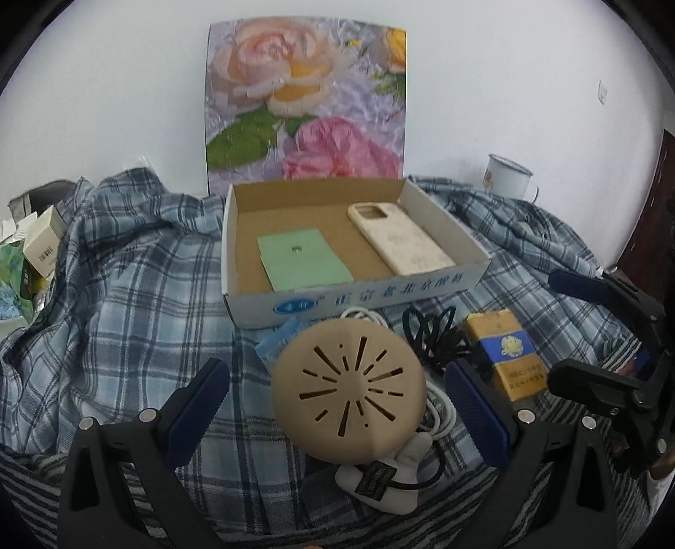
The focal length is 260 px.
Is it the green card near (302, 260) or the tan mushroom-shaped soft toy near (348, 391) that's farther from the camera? green card
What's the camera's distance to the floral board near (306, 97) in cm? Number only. 28.3
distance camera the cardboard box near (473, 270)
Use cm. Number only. 21.7
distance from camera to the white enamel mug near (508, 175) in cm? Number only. 37.8
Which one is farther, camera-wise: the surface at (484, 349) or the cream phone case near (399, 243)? cream phone case near (399, 243)
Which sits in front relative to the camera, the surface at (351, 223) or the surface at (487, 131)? surface at (351, 223)
